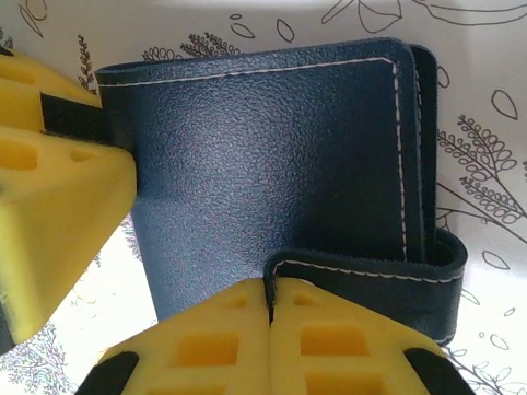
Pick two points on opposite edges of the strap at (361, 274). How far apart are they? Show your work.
Actual span ≈ 3.9 cm
Opposite edges: (268, 260), (460, 290)
Span in the image = sqrt((460 - 268)^2 + (290 - 260)^2) = 194 px
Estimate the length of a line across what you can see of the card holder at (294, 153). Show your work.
Actual span ≈ 7.1 cm
Opposite edges: (138, 192), (435, 139)
Span in the image = sqrt((435 - 138)^2 + (192 - 139)^2) = 302 px
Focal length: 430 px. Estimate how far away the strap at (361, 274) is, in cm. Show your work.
Depth = focal length * actual span / span in the image = 430 * 3.9 / 194 = 8.6 cm
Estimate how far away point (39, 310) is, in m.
0.08
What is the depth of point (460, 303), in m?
0.10
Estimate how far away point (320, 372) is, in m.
0.06
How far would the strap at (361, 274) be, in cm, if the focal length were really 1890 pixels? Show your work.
Depth = focal length * actual span / span in the image = 1890 * 3.9 / 194 = 38.0 cm
